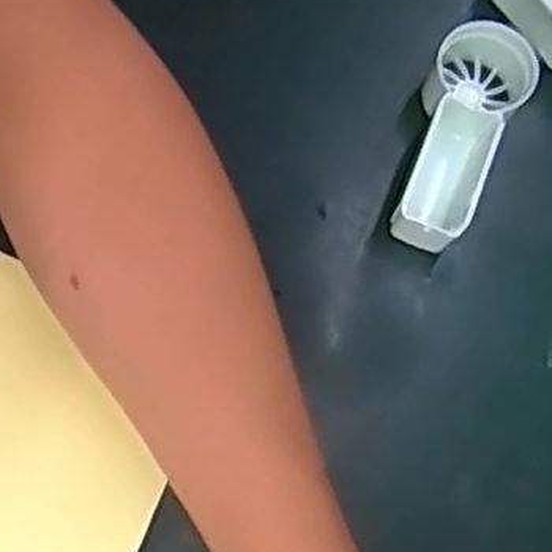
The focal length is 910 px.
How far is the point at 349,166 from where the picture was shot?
0.397 meters

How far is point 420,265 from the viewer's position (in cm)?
38.5

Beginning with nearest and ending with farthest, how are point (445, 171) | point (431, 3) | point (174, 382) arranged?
point (174, 382), point (445, 171), point (431, 3)

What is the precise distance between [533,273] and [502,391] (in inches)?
1.97

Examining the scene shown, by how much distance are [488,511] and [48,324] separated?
0.190 meters

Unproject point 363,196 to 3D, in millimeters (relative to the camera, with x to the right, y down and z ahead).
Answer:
(37, -34, 391)

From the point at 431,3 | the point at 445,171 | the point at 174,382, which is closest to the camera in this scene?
the point at 174,382

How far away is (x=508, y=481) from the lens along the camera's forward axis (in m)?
0.375

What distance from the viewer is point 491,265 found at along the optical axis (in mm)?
384

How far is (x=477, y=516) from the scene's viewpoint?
374mm

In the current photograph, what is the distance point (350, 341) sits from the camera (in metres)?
0.383

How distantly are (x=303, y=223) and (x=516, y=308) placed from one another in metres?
0.093

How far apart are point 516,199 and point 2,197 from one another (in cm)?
21.0

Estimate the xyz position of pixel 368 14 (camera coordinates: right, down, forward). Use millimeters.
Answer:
(42, -119, 415)

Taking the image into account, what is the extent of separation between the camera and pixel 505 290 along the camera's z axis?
0.384 meters

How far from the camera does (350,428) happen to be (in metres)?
0.379

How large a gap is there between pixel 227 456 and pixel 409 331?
0.355 ft

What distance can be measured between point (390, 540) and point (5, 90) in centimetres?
22.7

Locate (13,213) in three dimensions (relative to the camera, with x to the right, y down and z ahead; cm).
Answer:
(-9.6, -2.3, 32.8)

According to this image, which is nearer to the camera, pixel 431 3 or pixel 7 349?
pixel 7 349

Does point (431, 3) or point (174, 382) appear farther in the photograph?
point (431, 3)

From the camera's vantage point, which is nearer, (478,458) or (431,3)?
(478,458)

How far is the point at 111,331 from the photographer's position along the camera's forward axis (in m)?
0.314
